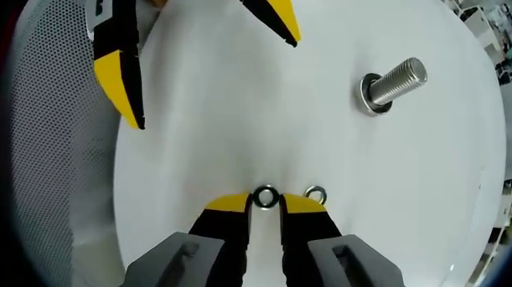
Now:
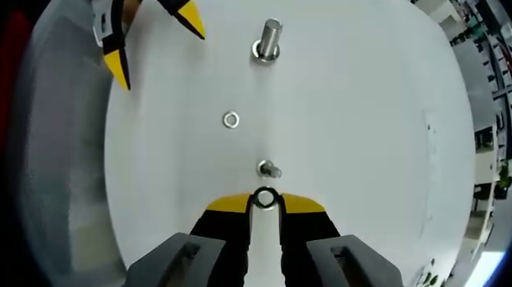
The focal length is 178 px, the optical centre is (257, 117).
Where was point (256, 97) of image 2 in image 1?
[351, 164]
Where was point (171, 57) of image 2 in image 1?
[220, 71]
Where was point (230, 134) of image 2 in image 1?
hidden
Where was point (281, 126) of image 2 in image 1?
[372, 206]
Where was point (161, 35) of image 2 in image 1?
[205, 30]
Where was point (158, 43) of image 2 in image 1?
[200, 42]
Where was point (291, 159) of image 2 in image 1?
[368, 244]
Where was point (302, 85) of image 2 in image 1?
[403, 148]
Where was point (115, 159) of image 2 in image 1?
[125, 210]
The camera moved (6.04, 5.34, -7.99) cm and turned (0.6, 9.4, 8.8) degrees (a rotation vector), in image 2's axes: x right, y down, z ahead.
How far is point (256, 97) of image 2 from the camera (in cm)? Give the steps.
Same point in image 1: (351, 164)
Lens distortion: too large to triangulate
Depth by eye ≈ 21.5 cm
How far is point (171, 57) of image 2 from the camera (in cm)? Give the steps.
Same point in image 1: (220, 71)
Lens distortion: too large to triangulate
Depth by eye ≈ 21.3 cm
